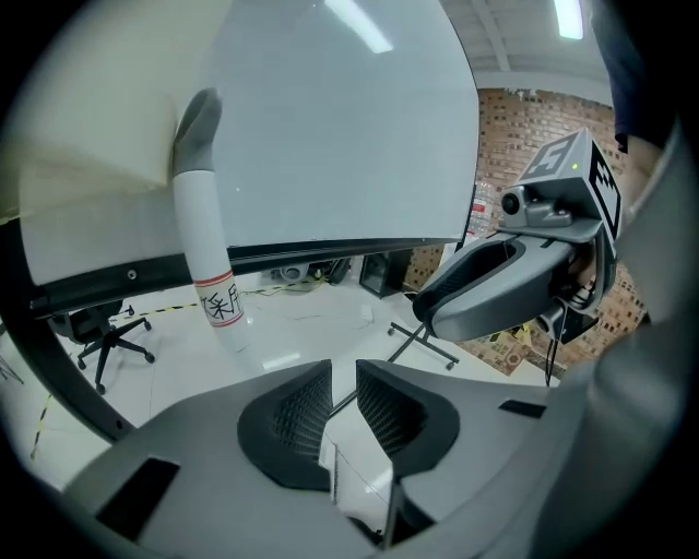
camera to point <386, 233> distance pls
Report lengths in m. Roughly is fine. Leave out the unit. 0.21
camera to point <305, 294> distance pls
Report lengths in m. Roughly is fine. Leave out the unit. 1.67
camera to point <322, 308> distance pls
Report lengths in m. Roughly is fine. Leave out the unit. 1.48
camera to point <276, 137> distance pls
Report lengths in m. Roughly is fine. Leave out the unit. 0.08
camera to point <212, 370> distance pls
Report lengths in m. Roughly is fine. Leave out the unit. 0.73
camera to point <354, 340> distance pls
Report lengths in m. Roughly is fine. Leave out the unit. 1.16
